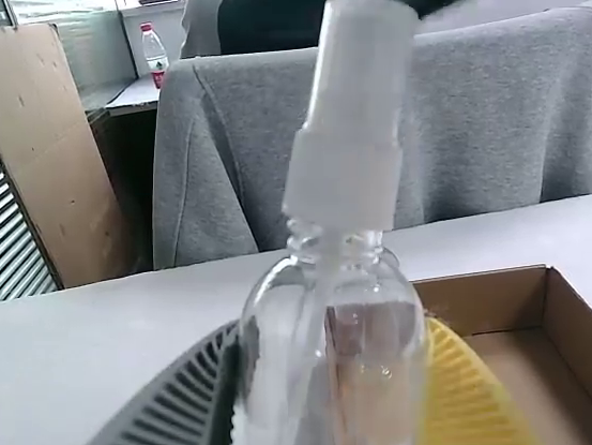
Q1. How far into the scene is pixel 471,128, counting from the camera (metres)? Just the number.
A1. 0.471

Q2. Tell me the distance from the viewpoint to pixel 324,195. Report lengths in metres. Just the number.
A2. 0.088

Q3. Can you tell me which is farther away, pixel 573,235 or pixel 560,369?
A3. pixel 573,235

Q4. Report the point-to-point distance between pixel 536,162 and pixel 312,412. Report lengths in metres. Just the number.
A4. 0.472

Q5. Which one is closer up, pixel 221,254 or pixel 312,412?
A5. pixel 312,412

